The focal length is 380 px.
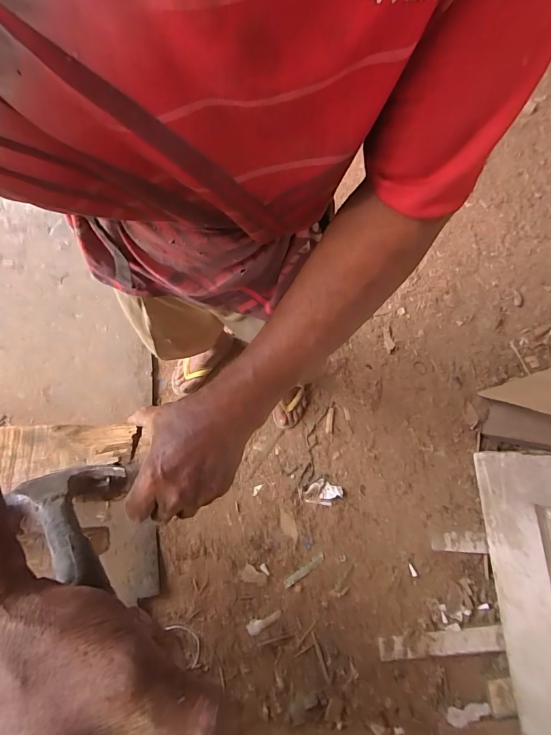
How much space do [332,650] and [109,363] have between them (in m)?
1.06

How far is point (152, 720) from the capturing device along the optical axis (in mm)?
130

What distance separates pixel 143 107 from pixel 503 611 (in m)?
1.41

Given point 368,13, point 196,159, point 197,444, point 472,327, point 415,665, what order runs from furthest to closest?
point 472,327 > point 415,665 > point 197,444 > point 196,159 > point 368,13

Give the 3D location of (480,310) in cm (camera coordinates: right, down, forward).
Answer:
(71.0, -19.7, 131.6)

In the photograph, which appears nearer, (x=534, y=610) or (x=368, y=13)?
(x=368, y=13)

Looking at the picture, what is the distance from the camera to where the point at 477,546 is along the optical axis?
44.65 inches

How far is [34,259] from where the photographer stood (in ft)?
4.30

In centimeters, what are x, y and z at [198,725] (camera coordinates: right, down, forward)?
(-2.7, 12.5, 13.3)

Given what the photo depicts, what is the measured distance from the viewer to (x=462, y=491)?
1174 millimetres

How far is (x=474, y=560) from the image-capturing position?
1144 millimetres

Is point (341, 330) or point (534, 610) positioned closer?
point (341, 330)

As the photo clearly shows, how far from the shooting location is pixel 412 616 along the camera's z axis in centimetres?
109.0

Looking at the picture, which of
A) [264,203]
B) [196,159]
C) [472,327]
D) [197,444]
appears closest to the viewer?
[196,159]

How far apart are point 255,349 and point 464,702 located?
1313 mm

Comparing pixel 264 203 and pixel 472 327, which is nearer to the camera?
pixel 264 203

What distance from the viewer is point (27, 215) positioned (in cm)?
134.6

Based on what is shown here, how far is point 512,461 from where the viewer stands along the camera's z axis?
105.1 cm

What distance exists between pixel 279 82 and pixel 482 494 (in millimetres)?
1268

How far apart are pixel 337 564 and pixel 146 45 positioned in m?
1.22

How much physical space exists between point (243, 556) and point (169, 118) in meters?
1.11

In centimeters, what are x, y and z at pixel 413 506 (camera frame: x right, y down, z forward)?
(42.6, 42.8, 117.1)

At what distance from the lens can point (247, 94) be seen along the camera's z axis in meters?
0.20
